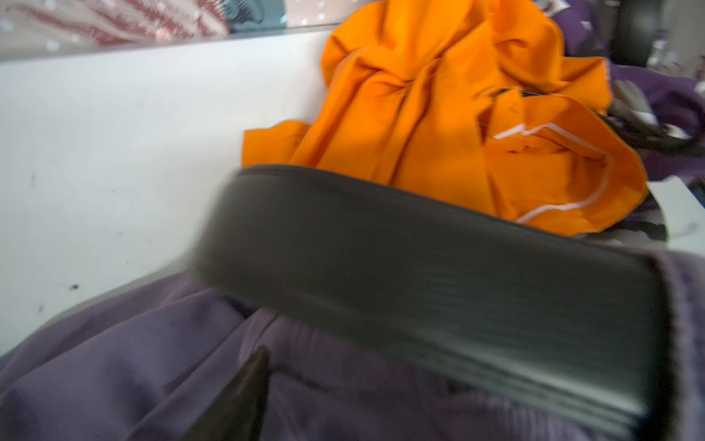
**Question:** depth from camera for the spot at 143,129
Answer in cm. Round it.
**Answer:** 27 cm

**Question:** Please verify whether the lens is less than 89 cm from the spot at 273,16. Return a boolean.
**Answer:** True

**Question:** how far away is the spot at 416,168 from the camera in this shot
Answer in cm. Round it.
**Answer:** 25 cm

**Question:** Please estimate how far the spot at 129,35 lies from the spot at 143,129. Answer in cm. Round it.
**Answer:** 16 cm

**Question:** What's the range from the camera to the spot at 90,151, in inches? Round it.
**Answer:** 10 in

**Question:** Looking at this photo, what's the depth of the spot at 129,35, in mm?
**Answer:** 327 mm

